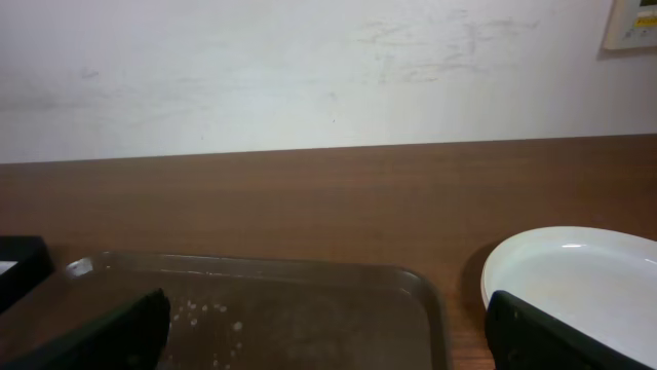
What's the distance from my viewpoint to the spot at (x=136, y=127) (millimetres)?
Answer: 674 mm.
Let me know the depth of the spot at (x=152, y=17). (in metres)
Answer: 0.564 m.
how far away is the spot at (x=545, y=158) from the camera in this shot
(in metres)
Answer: 0.515 m.
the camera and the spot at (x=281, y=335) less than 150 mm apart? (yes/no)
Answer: No.
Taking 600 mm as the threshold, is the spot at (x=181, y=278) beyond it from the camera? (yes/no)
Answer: No.
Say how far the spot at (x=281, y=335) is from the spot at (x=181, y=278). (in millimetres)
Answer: 145 mm.
